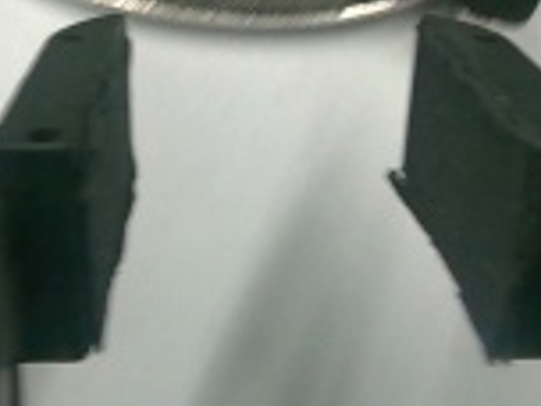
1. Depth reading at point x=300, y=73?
It's roughly 0.157 m from the lens.
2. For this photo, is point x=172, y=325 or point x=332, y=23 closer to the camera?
It's point x=172, y=325.
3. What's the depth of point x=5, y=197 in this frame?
Maybe 0.077 m.
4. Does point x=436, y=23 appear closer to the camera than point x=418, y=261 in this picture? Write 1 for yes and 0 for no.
1
